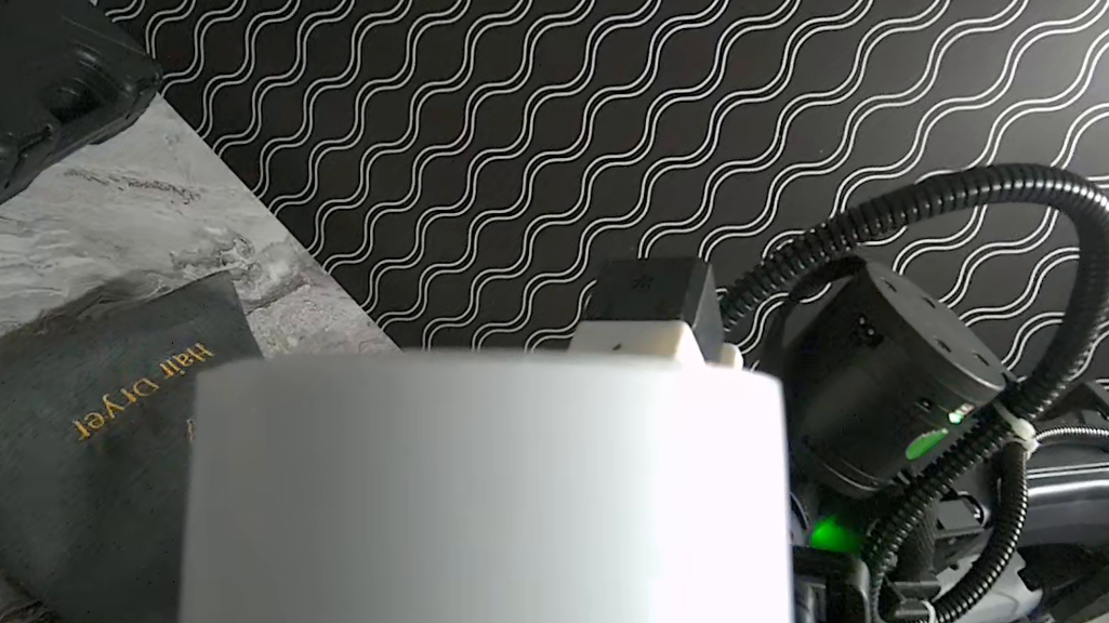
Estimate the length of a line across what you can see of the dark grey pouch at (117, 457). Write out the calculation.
Actual size ≈ 18.4 cm
Edge pixels: (1, 570), (249, 330)
Apparent size = √((249 - 1)² + (570 - 330)²) = 345 px
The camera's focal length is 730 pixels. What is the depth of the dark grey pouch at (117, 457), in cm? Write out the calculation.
Distance from the camera = focal length · actual size / apparent size = 730 · 18.4 / 345 = 38.9 cm
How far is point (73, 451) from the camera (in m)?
0.366
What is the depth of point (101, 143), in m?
0.594
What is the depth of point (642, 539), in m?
0.065
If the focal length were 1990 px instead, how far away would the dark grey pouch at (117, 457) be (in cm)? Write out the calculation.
Distance from the camera = focal length · actual size / apparent size = 1990 · 18.4 / 345 = 106.1 cm
